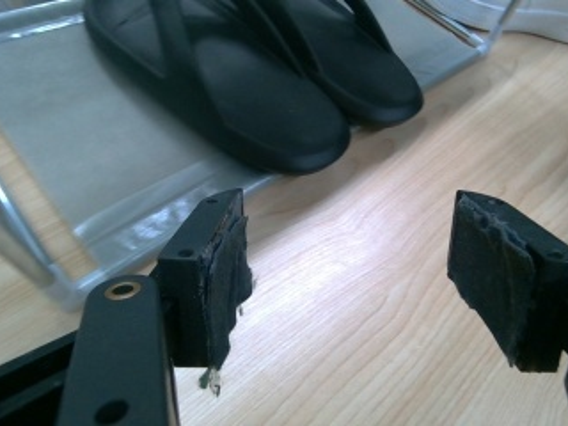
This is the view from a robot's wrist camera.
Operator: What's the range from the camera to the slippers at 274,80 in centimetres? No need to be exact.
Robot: 29
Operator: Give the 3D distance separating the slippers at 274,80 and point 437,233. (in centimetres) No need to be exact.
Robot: 17
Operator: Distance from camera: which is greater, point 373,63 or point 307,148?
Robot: point 373,63
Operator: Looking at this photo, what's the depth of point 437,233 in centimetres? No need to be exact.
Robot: 28
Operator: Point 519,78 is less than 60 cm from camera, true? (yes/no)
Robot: yes
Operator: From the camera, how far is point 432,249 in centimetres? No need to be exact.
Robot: 27
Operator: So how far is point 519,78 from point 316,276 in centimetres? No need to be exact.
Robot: 34
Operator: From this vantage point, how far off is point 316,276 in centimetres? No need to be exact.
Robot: 25
